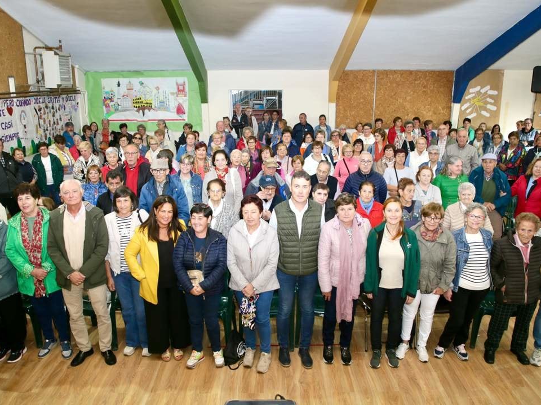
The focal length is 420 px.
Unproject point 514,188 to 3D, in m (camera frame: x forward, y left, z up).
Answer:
(5.15, -3.00, 0.18)

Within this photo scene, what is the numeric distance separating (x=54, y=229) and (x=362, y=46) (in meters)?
7.65

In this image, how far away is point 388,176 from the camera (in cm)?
520

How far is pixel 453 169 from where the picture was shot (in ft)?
14.9

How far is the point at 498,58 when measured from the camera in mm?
8719

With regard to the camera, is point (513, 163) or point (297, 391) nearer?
point (297, 391)

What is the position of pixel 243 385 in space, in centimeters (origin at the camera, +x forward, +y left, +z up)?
(334, 22, -147)

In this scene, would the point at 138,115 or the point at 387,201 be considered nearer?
the point at 387,201

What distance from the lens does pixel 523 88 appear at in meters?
11.0

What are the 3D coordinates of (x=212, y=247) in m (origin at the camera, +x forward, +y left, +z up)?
(3.25, 0.46, -0.35)

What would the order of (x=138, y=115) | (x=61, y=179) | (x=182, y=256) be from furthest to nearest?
(x=138, y=115), (x=61, y=179), (x=182, y=256)

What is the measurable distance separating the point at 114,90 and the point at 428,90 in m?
8.03

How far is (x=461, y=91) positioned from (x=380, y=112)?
204 centimetres

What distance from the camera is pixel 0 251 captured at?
3.38 m

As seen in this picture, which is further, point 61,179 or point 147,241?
point 61,179

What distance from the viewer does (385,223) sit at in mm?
3337

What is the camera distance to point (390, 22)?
7672 mm

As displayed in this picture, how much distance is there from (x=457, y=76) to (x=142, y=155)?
321 inches

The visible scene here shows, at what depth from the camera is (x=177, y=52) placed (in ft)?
30.1

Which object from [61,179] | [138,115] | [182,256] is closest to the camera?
[182,256]

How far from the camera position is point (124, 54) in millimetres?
9223

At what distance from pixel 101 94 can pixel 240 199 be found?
7385mm

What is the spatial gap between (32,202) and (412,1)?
6.38 metres
